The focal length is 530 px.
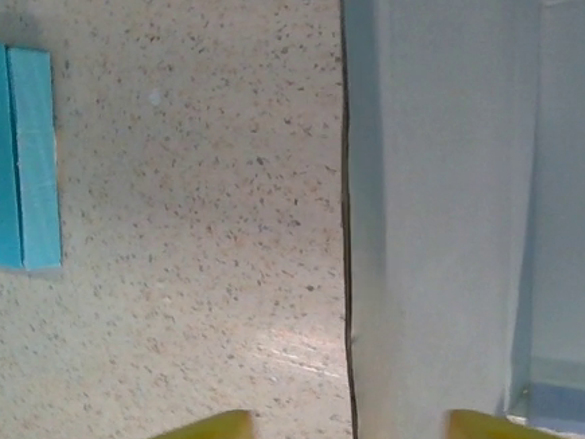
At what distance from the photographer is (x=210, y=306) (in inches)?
12.51

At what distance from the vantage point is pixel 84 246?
348 mm

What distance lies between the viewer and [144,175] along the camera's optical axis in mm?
320

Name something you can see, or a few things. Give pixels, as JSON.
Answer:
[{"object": "wall", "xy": [433, 184]}]

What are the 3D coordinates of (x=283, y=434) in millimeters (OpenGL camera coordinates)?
(-6, -130, -314)

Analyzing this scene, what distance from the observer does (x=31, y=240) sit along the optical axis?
1.089ft

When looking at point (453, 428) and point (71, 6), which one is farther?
point (71, 6)

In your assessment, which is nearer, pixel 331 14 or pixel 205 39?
pixel 331 14

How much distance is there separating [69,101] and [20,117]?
30mm

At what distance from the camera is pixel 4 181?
0.32m

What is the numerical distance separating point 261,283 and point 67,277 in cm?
14.1

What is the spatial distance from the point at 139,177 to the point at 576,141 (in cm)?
23.7

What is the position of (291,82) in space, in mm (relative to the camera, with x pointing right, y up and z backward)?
(0, 70, -274)

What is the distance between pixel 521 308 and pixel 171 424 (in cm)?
23.4

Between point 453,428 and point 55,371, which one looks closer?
point 453,428

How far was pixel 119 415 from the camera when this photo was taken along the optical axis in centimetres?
36.3

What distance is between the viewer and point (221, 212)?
0.30 metres

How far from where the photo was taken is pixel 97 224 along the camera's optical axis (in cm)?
34.0
